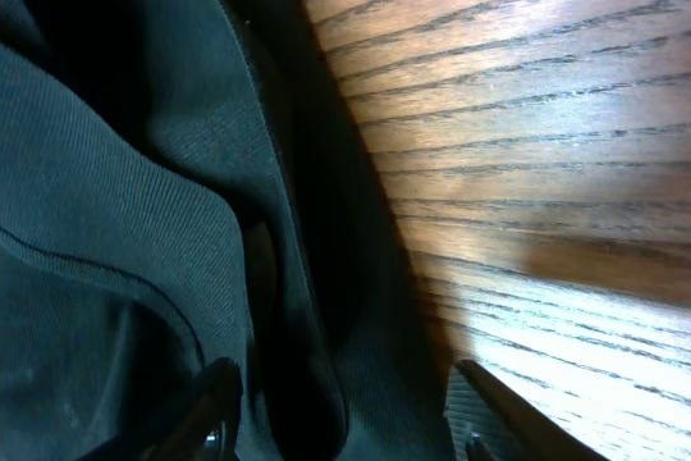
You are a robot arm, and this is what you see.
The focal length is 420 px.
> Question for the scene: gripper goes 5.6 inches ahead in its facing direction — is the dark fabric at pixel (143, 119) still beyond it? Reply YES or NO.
NO
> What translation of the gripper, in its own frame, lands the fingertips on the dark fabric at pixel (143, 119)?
Move the gripper 2.9 inches left, 1.7 inches up and 3.3 inches forward.
